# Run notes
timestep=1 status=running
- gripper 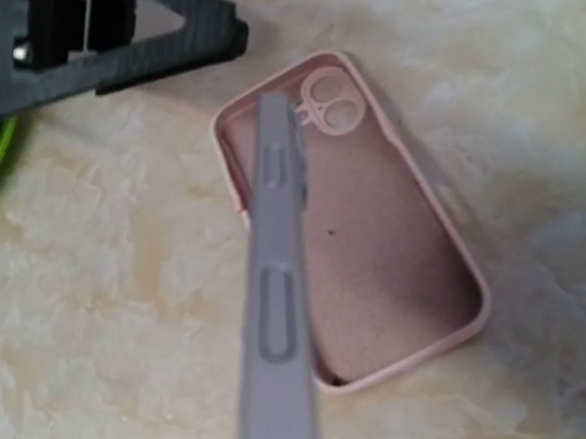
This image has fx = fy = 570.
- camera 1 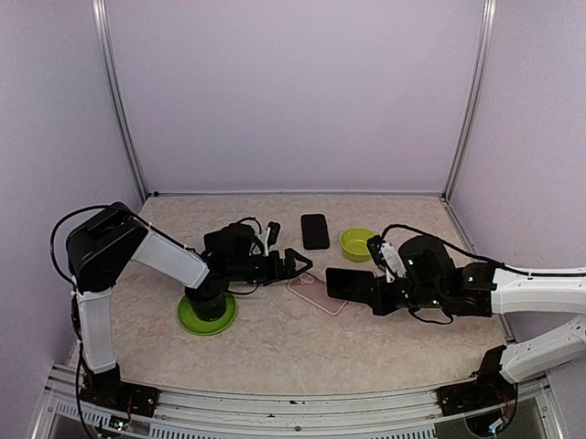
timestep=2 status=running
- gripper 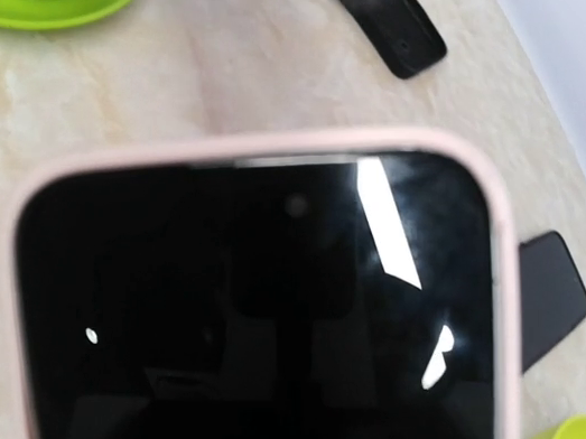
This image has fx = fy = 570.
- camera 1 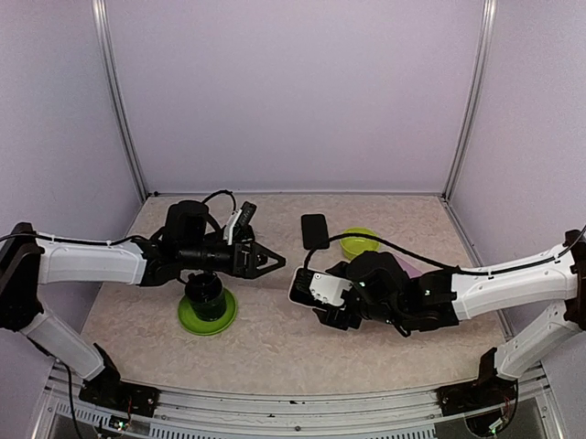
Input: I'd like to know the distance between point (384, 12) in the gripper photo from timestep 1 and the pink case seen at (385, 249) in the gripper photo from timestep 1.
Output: 0.129 meters or so.
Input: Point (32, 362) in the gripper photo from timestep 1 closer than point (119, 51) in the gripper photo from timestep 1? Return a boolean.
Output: False
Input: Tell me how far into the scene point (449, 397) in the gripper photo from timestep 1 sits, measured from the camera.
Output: Close to 0.204 meters.
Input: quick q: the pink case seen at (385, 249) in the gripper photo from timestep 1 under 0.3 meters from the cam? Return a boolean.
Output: True
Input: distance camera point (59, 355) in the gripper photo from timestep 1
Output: About 0.266 meters from the camera.
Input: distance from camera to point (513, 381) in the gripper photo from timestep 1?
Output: Its depth is about 0.199 meters.
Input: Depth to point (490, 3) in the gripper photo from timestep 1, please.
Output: Looks like 0.267 meters.
